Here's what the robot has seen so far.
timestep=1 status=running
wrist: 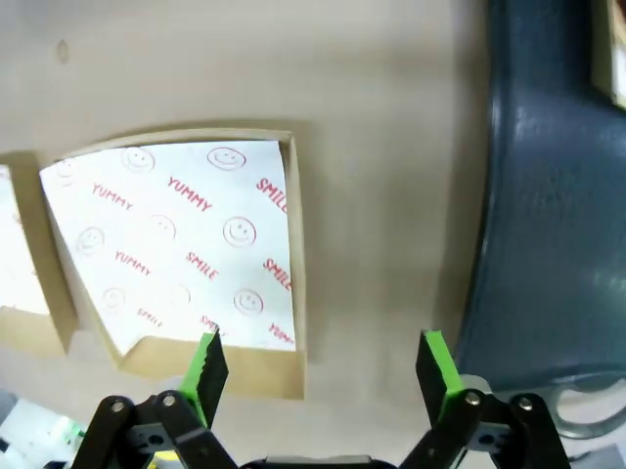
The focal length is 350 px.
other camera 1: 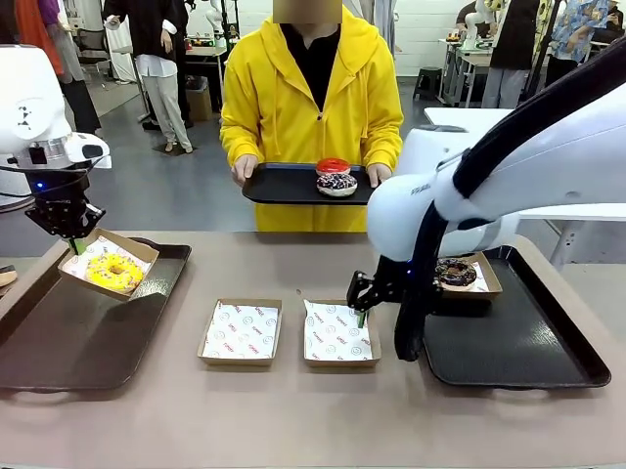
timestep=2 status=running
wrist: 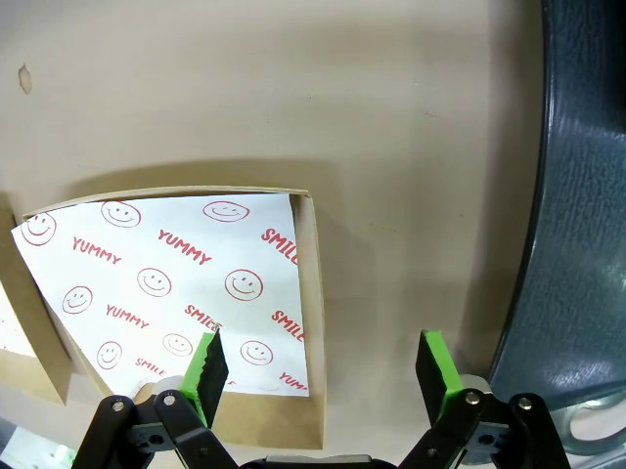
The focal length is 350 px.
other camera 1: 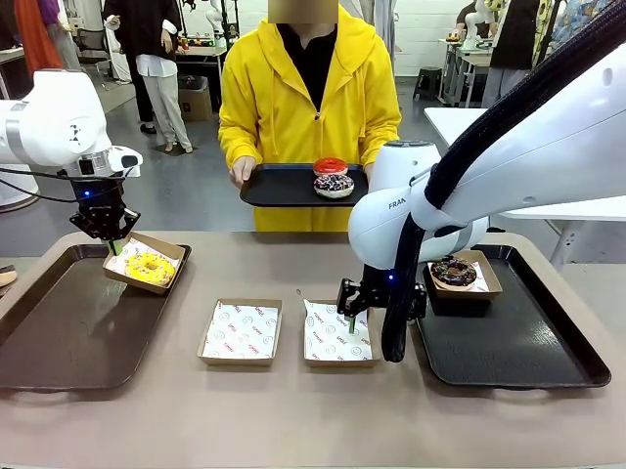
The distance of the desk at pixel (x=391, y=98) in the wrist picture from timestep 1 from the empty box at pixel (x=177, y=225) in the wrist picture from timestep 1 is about 0.127 meters.
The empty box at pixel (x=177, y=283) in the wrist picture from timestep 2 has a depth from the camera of 0.161 meters.
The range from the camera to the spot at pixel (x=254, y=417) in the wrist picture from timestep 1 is 0.245 meters.
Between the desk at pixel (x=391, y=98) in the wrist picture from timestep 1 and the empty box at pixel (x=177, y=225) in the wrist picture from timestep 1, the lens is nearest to the desk.
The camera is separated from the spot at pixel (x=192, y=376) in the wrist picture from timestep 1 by 0.106 meters.
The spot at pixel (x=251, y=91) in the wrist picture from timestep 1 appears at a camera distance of 0.153 meters.
